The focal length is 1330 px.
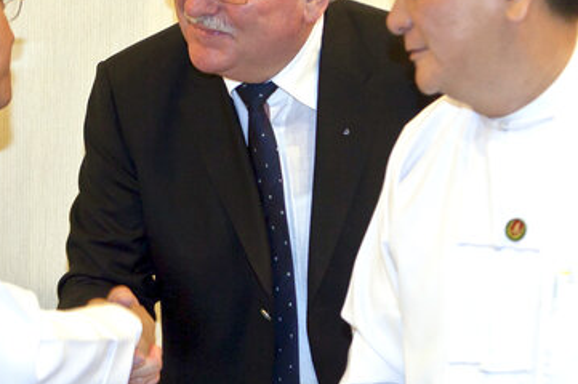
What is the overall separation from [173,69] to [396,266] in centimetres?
116

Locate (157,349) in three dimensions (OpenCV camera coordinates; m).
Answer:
(-0.25, 0.30, 2.56)

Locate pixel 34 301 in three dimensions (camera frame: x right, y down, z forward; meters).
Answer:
(-0.43, 0.19, 2.24)

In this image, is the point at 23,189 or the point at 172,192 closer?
the point at 172,192

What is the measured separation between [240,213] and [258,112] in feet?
0.79

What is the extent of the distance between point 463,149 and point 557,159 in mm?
196

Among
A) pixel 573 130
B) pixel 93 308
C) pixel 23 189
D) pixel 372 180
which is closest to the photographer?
pixel 573 130

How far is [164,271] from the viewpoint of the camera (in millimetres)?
2969

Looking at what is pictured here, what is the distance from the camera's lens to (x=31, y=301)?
2.22m

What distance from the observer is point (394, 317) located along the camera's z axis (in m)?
2.09

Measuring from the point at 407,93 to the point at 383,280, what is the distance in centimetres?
93

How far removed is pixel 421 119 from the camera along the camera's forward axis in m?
2.18

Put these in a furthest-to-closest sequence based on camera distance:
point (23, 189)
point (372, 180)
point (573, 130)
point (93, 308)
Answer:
point (23, 189) → point (372, 180) → point (93, 308) → point (573, 130)

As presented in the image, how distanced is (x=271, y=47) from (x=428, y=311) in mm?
1072

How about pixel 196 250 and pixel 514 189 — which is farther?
pixel 196 250

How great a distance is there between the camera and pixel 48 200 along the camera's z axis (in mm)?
3724

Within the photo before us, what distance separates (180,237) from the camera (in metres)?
2.94

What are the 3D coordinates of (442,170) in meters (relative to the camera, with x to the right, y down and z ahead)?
(0.24, -0.03, 2.06)

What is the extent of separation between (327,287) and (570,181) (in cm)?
102

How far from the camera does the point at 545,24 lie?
1.92 metres

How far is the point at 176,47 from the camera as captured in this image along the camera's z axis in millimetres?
3112

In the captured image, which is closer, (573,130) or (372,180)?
(573,130)

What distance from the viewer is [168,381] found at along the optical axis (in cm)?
303
